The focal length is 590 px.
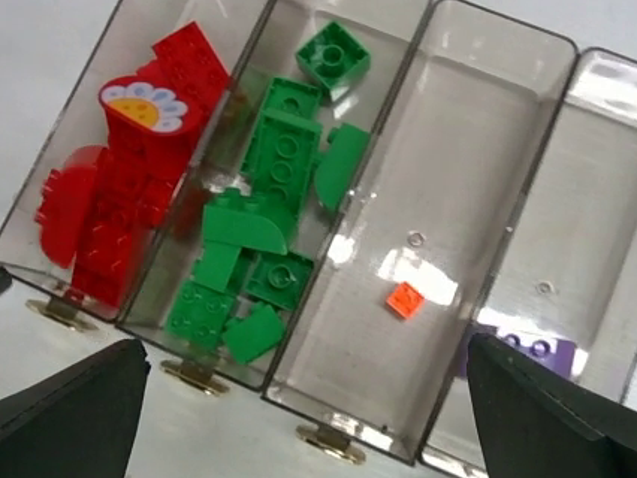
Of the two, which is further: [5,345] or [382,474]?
[5,345]

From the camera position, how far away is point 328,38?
35.3 cm

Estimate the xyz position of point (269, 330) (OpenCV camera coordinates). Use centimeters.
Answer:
(-2.5, 4.9, 31.0)

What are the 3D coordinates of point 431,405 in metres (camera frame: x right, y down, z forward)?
(0.054, 0.080, 0.278)

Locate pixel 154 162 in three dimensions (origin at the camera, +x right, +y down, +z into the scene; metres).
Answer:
(-0.091, -0.042, 0.332)

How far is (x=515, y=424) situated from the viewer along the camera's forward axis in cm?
10.9

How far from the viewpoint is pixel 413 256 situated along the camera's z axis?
34.6cm

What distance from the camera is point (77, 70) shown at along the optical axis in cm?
38.5

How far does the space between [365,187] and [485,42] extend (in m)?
0.105

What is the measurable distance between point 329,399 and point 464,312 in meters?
0.092

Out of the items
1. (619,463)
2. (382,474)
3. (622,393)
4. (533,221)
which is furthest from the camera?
(533,221)

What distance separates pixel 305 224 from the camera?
0.352 m

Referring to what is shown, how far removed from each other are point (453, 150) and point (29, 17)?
28.9 centimetres

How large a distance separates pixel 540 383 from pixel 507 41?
0.868 ft

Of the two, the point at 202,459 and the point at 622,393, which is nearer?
the point at 622,393

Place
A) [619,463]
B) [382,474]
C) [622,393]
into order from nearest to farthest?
[619,463], [622,393], [382,474]

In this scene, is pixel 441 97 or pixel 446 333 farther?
pixel 441 97

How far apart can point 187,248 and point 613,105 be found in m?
0.258

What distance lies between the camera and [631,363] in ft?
0.916

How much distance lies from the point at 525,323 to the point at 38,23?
361 mm

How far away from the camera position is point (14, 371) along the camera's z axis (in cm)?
35.1

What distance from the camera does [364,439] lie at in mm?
286

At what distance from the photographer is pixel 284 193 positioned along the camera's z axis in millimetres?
335
